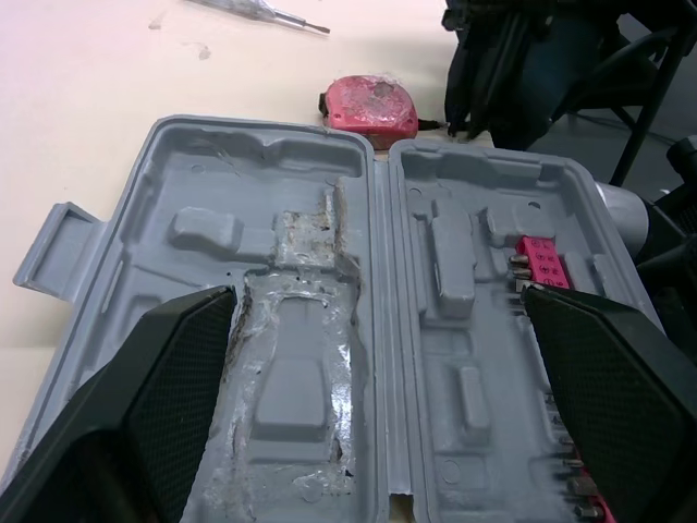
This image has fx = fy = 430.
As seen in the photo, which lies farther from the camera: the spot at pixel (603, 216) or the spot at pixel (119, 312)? the spot at pixel (603, 216)
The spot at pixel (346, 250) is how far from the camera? 20.6cm
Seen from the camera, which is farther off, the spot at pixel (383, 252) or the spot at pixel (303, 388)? the spot at pixel (383, 252)
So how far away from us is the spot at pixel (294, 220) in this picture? 22.1cm
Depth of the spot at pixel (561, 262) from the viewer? 21.8cm
